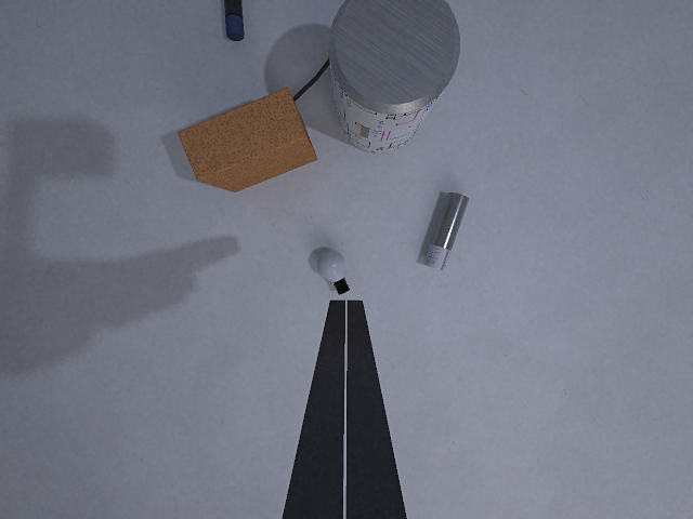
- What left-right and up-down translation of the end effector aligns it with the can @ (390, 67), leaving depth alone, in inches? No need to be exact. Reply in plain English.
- I'd say 1 inch right and 4 inches up.
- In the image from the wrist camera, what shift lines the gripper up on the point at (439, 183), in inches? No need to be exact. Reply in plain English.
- 3 inches right and 1 inch up should do it.
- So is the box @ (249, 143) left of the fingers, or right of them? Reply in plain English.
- left
